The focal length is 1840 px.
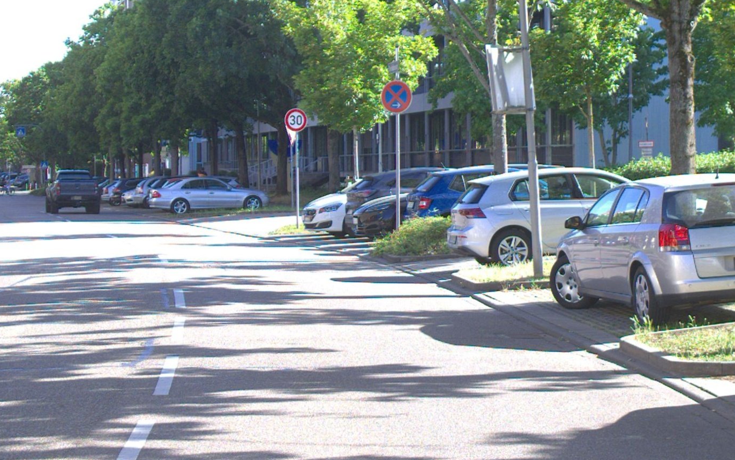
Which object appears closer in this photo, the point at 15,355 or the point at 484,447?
the point at 484,447

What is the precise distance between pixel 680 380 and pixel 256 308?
8.17 meters

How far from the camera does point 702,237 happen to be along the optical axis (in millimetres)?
17402

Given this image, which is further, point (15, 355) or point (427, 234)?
point (427, 234)

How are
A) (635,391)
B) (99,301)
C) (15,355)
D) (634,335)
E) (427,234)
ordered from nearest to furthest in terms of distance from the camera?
(635,391) < (15,355) < (634,335) < (99,301) < (427,234)

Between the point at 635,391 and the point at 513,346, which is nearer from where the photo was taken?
the point at 635,391

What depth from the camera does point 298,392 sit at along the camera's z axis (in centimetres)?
1324

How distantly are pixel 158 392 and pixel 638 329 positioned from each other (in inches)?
249

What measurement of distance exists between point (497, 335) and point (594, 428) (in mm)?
6718

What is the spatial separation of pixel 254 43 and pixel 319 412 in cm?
5949

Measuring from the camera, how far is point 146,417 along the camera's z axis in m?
11.8

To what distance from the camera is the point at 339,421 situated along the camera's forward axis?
1165 cm

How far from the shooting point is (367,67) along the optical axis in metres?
48.3

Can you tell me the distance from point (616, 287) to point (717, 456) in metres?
9.33

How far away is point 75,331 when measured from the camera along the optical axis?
18.4m

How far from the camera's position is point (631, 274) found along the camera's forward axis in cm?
1878

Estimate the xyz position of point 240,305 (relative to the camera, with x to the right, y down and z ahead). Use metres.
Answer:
(-1.47, 0.88, 21.37)

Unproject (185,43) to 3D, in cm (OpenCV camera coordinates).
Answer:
(-673, -686, 6780)

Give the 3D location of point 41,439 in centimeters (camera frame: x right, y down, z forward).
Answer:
(-192, 122, 1082)

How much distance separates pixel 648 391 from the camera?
13485 mm

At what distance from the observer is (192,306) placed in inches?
837

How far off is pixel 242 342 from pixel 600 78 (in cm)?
2675

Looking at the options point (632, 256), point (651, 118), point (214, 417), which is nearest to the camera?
point (214, 417)
